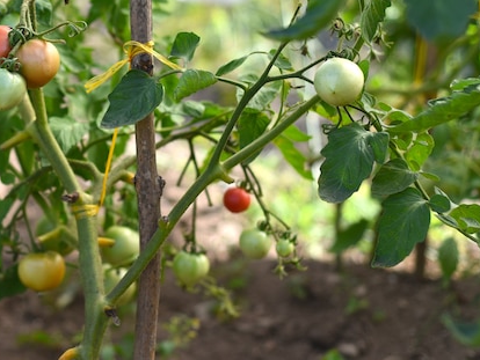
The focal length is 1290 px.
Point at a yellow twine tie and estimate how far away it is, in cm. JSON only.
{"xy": [130, 56], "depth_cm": 132.2}
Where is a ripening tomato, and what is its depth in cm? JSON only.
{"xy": [339, 81], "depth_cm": 118.0}
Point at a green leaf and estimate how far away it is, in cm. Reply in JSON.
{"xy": [446, 109], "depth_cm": 116.3}
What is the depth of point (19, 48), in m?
1.269
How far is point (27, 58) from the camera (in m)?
1.261
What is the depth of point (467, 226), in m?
1.245
